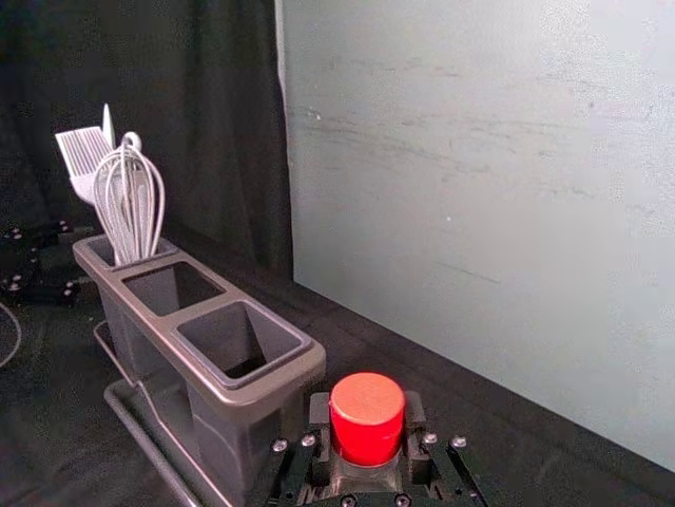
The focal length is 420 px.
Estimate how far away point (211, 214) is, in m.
0.97
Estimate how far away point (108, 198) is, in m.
0.29
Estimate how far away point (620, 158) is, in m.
0.54
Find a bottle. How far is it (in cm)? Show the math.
Position in the image: (368, 415)
Edges: (332, 434), (400, 437)
Apparent size = sqrt((400 - 332)**2 + (437 - 434)**2) = 68 px
True size ~ 2.3 cm
Distance = focal length * true size / apparent size = 420 * 2.3 / 68 = 14.2 cm
